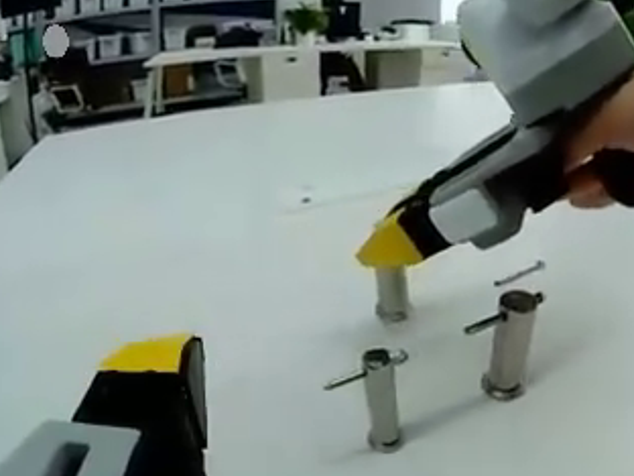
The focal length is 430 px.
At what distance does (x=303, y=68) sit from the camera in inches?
109.10

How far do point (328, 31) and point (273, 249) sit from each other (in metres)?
3.463

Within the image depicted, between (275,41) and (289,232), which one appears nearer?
(289,232)

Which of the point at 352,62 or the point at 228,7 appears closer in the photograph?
the point at 352,62

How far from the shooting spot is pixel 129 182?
570 millimetres

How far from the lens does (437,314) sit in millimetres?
291

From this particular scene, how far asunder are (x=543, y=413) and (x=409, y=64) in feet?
11.114

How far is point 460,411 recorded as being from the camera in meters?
0.214

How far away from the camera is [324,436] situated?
0.214 meters

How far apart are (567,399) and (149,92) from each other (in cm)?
322.5

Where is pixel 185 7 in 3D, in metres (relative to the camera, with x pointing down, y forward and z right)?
(-2.516, 4.365, -1.688)

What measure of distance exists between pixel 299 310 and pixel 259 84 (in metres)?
2.947

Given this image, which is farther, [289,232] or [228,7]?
[228,7]

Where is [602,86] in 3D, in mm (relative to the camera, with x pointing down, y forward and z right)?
(-60, 141, 116)

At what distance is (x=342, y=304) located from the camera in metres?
0.315

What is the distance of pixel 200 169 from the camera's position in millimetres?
597

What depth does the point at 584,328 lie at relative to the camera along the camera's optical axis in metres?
0.248

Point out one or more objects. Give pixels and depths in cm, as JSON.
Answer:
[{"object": "loose cotter pin", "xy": [519, 269], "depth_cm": 32.3}]
